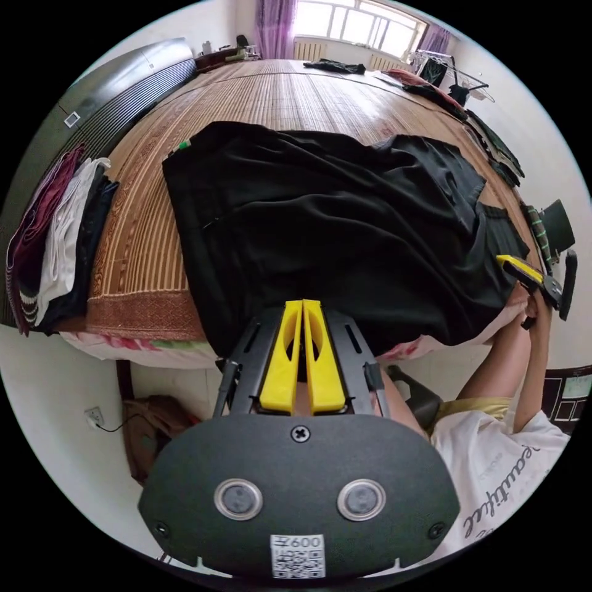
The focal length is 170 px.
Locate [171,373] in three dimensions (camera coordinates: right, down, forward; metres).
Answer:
(-0.605, 0.347, 0.654)

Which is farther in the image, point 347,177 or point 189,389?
point 189,389

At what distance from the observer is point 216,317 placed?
0.572ft

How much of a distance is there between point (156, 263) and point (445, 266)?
0.411m

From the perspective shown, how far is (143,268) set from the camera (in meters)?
0.177

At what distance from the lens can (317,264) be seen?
0.582 ft

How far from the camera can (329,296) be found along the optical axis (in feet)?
0.574

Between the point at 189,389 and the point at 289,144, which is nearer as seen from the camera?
the point at 289,144

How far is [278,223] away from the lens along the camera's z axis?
183 mm

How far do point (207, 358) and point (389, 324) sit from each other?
224 mm

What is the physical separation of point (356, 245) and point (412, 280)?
0.081m

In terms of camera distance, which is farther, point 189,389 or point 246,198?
point 189,389

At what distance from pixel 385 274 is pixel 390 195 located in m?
0.135

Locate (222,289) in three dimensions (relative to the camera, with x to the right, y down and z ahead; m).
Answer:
(-0.083, -0.012, 0.179)

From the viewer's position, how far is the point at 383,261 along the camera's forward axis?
18.2 centimetres

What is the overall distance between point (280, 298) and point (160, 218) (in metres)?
0.222

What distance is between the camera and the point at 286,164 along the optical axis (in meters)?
0.207

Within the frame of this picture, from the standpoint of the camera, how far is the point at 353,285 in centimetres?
17.4

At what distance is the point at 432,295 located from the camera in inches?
7.15

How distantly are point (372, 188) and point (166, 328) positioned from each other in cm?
33.4

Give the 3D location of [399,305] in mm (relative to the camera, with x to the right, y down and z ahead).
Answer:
(109, 5, 170)
